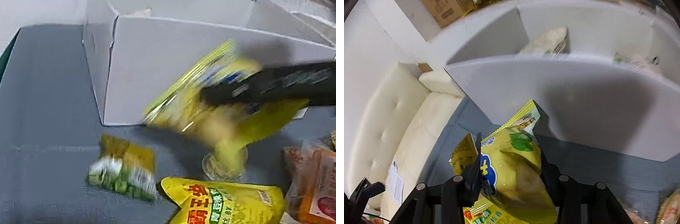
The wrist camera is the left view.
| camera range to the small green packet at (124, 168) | 24cm |
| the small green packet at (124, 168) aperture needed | 5cm |
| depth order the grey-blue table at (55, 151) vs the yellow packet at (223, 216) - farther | the grey-blue table |
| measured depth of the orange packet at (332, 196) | 24cm |
